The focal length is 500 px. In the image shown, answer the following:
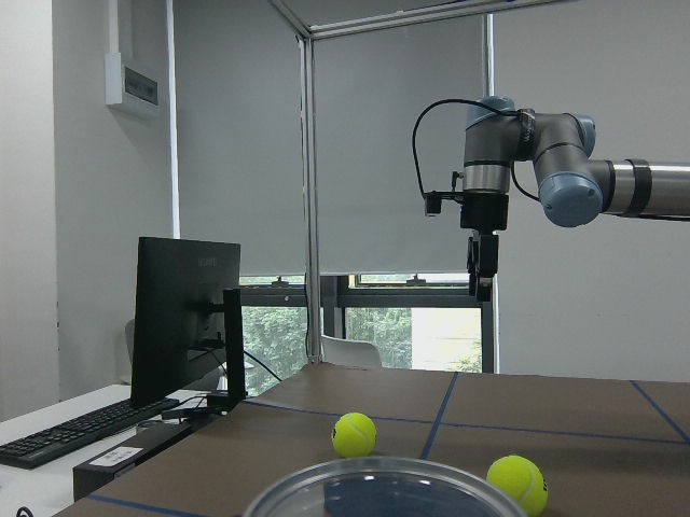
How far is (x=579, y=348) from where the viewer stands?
7.400 feet

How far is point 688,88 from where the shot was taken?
6.856ft

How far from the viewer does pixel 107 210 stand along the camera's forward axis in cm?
228.4

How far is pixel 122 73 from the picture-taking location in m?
2.338

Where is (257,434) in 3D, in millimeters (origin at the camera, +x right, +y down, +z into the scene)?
(-149, 297, 851)

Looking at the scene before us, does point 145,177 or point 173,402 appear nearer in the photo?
point 173,402

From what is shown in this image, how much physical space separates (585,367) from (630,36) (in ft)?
4.795

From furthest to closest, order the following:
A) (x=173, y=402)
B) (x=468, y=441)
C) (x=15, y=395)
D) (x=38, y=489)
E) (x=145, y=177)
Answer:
(x=145, y=177) > (x=15, y=395) > (x=173, y=402) > (x=38, y=489) > (x=468, y=441)

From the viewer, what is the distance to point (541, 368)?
229.6 cm

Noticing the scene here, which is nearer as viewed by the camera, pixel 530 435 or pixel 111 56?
pixel 530 435

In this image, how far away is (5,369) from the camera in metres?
2.069

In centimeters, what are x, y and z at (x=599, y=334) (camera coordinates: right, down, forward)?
(113.8, 33.1, 223.3)

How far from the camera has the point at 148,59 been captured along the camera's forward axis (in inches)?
101.30

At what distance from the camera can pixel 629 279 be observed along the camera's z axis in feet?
7.220

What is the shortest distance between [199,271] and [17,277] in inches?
54.02

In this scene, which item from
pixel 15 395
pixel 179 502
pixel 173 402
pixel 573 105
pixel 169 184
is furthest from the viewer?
pixel 169 184

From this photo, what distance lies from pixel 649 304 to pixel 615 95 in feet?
3.029

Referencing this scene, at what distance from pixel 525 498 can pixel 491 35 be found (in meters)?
2.230

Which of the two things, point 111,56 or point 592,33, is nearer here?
point 592,33

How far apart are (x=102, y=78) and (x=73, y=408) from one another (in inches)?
63.08

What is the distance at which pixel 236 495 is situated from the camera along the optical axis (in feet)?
2.091

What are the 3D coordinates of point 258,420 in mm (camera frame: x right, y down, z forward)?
(-161, 297, 925)

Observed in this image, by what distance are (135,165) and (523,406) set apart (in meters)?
2.176
